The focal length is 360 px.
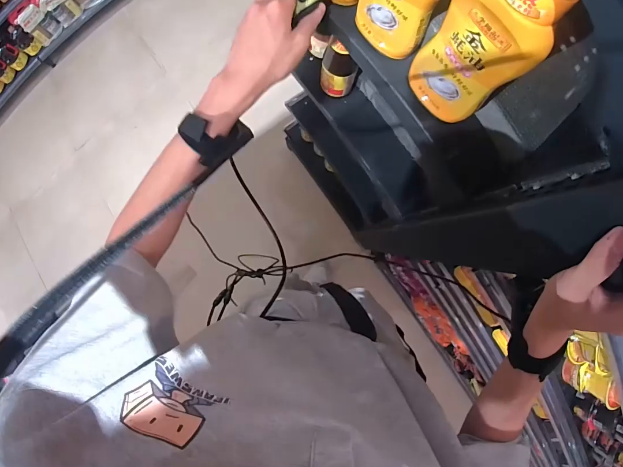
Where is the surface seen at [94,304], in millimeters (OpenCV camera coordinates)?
(-185, 66, 262)

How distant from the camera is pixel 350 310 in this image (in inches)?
21.74

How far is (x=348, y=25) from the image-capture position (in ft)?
1.140

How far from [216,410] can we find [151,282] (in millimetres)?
159

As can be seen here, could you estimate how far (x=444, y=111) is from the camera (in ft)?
1.079

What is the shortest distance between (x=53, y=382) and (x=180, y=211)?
0.242 meters

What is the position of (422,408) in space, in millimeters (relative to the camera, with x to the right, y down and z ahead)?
(121, 187, 335)

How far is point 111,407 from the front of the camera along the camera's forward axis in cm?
18.0

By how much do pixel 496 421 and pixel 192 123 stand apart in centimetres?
44.8

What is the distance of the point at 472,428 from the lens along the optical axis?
348 millimetres

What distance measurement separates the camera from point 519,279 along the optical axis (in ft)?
0.963

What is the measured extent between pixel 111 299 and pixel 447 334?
106.5 cm

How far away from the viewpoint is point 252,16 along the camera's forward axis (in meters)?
0.309

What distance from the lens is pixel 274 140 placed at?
161.7 centimetres

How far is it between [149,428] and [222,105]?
0.279 metres

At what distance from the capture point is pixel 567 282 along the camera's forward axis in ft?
0.594

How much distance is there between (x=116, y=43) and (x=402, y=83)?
5.948 ft

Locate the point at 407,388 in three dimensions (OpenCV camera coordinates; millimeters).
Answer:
(112, 178, 370)
